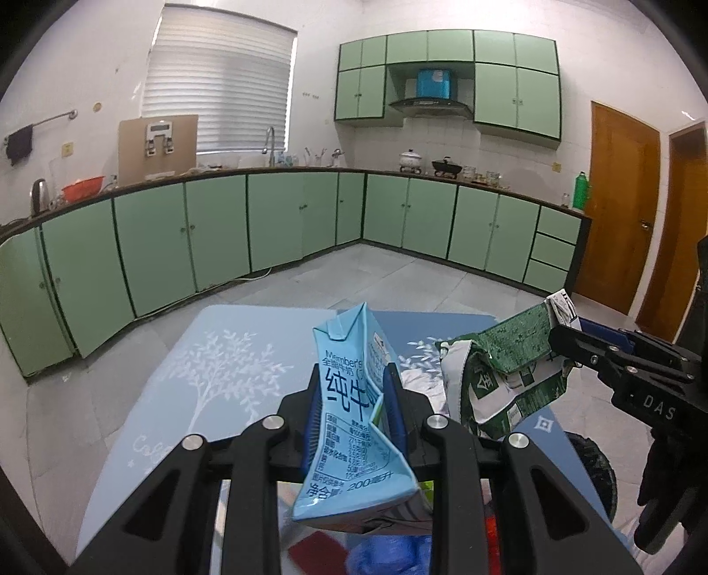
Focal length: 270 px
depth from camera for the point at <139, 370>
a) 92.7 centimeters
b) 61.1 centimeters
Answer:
a)
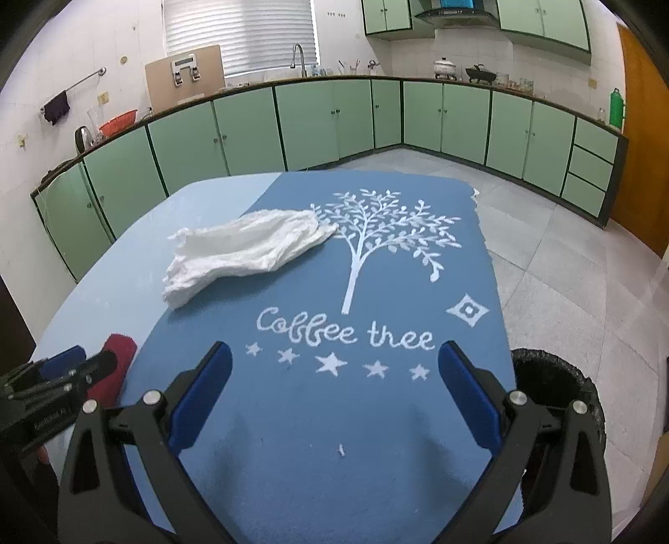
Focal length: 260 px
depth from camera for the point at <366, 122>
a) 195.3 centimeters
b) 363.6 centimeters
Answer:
a)
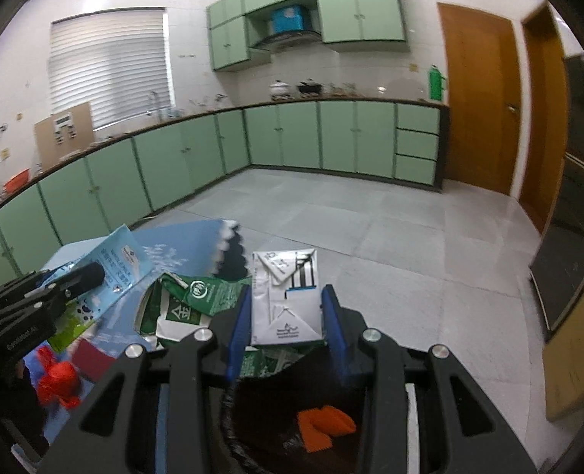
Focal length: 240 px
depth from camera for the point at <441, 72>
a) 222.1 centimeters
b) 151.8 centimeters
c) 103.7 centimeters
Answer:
b)
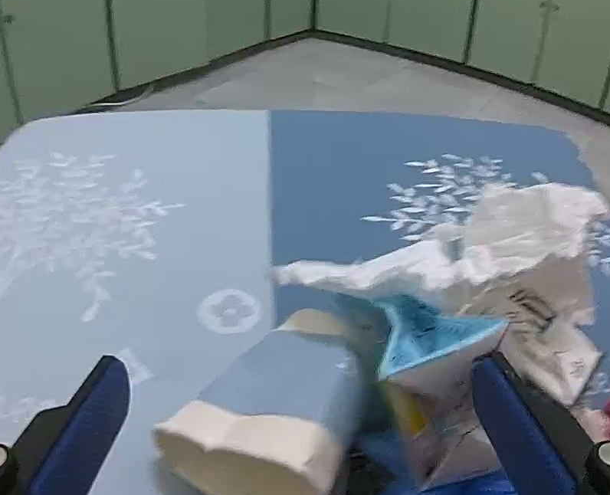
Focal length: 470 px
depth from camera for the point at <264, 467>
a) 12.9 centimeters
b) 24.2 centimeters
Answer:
a)
